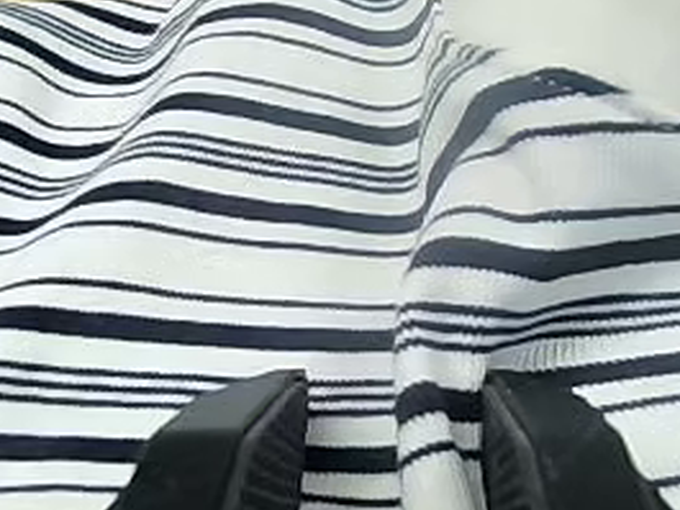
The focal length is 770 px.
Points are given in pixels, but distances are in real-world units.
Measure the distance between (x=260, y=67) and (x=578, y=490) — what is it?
3.69 inches

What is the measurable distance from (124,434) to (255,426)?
3.9 centimetres

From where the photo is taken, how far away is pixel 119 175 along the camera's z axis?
5.07 inches

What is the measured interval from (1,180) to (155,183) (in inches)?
1.22

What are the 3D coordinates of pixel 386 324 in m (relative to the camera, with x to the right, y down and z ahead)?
(0.006, 0.009, 0.105)

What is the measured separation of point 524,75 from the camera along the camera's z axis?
0.113m

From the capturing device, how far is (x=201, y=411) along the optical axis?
0.078 metres

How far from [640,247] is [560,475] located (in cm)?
4.6

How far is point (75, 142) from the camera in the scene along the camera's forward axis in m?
0.142

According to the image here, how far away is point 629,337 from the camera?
97 mm

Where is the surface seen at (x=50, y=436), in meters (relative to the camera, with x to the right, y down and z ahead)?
(-0.039, 0.025, 0.106)

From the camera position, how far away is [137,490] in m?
0.066

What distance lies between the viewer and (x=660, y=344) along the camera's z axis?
9.6cm

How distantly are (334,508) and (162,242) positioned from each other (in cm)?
5.0

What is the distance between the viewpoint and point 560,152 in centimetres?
10.4

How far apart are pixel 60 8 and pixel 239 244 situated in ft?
0.225

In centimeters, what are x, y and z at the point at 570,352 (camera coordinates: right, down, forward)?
(3.0, 1.3, 9.7)

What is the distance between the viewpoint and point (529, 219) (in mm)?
102
